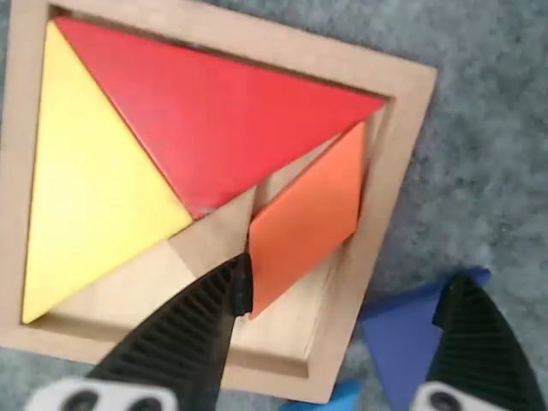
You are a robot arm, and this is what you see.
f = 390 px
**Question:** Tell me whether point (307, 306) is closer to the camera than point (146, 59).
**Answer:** No

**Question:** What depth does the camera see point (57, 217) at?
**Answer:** 0.131 metres

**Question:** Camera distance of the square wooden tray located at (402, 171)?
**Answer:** 0.126 metres

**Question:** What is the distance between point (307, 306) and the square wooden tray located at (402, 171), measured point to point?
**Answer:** 0.060 metres

